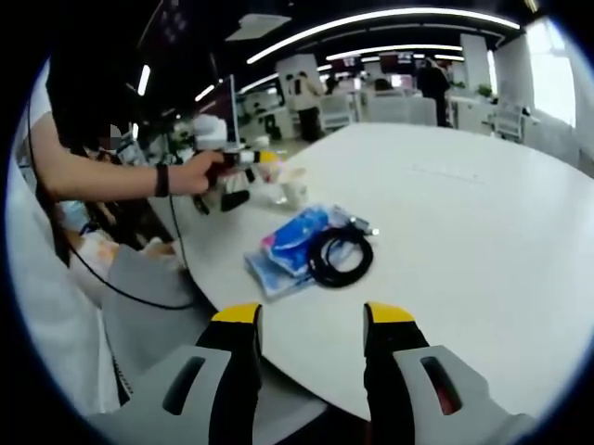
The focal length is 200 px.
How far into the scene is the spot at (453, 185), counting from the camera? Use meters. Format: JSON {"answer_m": 0.392}
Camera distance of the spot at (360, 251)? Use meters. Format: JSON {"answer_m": 0.317}
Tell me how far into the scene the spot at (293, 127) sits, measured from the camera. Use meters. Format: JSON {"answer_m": 3.894}
